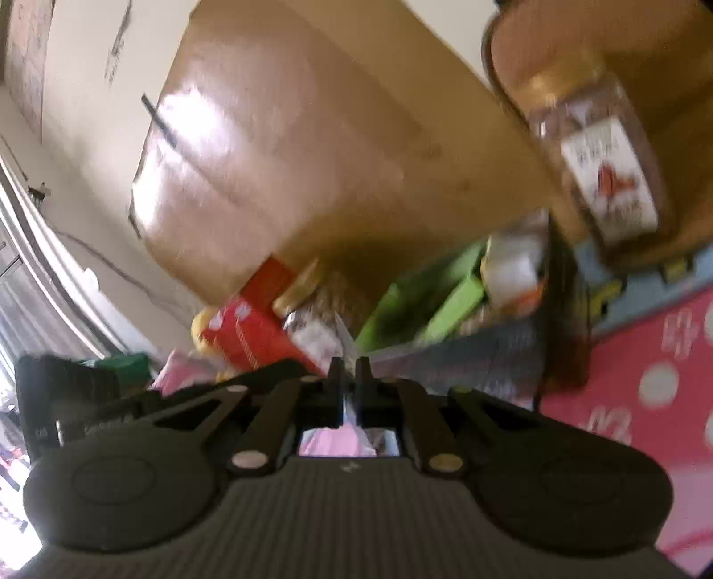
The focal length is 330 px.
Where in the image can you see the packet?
(349, 408)

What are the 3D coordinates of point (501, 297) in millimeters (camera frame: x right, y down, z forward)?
(132, 11, 261)

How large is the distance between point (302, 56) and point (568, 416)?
43.0cm

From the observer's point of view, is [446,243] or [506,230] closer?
[506,230]

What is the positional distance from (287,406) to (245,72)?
16.86 inches

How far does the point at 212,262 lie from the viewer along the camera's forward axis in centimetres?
65.5

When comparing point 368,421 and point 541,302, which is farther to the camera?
point 541,302

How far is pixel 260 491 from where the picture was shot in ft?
0.164

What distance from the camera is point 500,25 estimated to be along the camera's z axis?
0.704 feet

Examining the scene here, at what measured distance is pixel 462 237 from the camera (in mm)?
404

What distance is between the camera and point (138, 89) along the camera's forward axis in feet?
1.416

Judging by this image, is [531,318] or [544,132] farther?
[544,132]

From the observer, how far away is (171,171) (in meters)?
0.527

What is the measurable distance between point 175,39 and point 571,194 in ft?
1.790

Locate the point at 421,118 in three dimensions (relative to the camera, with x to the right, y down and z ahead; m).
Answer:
(0.083, -0.182, 0.326)

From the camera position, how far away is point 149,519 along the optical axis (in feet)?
0.123

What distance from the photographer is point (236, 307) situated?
45.9 cm

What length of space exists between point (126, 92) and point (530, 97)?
645 millimetres
